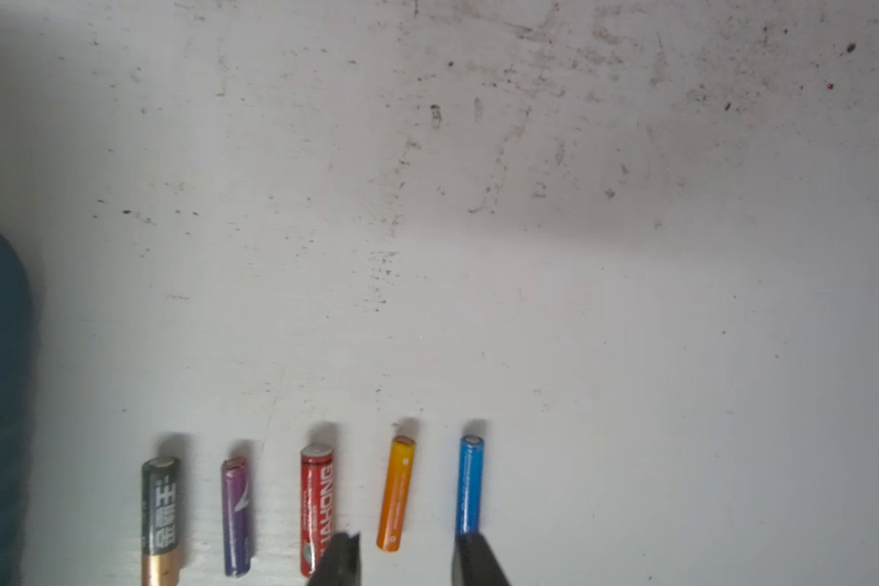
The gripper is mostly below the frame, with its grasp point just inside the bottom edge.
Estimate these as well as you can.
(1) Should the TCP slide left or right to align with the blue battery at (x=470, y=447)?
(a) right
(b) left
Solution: a
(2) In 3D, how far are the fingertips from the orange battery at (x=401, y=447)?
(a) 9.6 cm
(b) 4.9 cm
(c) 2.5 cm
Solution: a
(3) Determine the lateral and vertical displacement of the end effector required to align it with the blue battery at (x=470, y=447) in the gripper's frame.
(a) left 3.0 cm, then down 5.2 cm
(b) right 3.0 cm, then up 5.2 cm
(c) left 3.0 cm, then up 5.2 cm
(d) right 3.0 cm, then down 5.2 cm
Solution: d
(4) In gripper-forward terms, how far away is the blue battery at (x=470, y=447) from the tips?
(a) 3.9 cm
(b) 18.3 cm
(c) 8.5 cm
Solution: c
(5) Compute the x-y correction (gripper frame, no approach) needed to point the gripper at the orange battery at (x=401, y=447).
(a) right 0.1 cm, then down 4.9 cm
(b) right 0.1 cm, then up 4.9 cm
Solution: a
